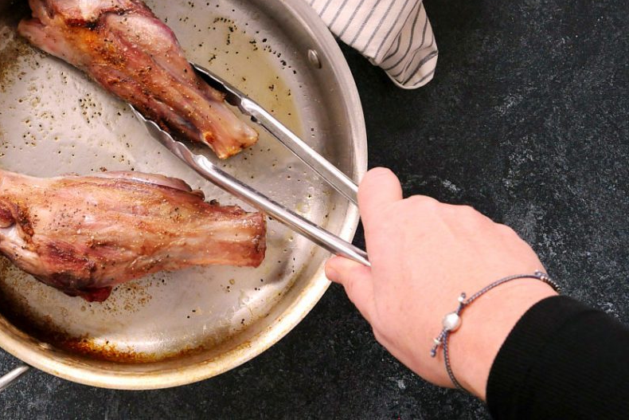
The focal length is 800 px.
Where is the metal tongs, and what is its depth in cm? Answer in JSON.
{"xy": [253, 193], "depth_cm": 53.9}
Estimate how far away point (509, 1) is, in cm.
63.5
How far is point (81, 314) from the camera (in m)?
0.586
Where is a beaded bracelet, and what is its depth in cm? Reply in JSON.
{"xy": [463, 303], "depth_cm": 40.3}
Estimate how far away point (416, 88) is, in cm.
61.5
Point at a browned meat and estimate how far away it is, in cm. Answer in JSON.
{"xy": [103, 226], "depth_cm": 54.1}
